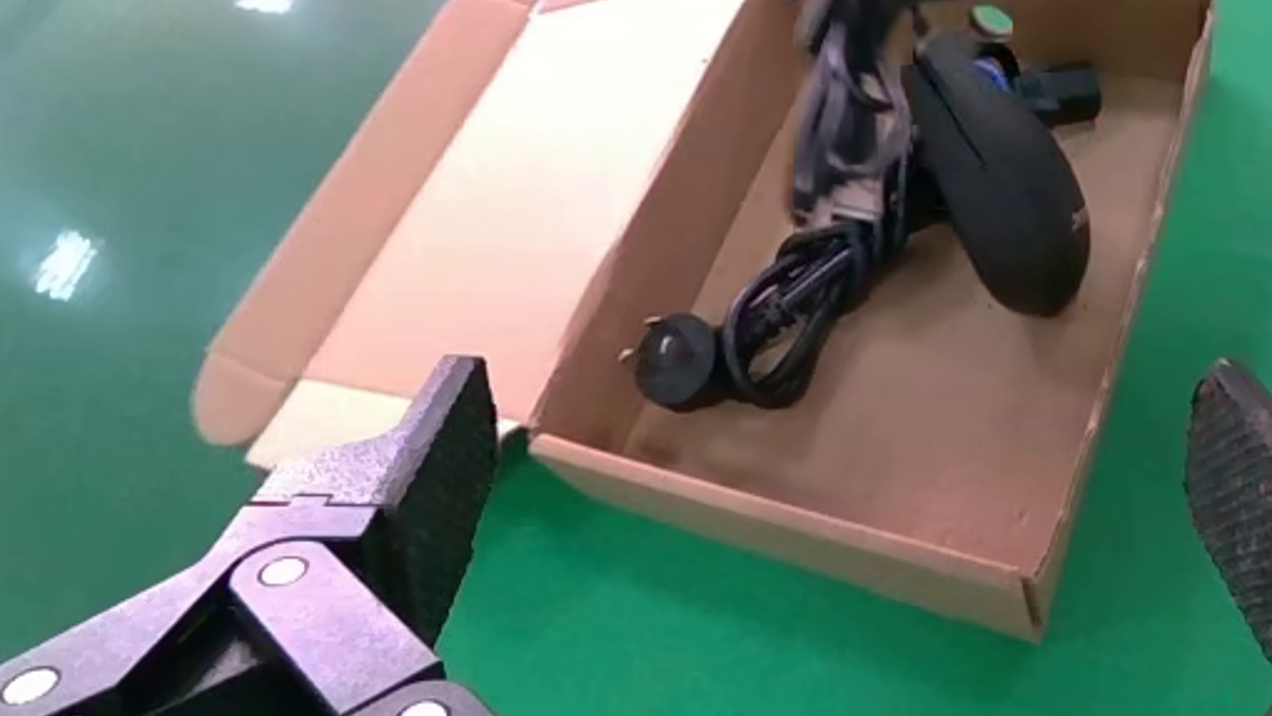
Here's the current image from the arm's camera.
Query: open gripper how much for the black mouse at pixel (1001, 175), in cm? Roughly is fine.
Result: 4 cm
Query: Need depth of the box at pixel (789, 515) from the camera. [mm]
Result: 340 mm
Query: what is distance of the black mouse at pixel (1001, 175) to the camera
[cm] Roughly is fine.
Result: 35 cm
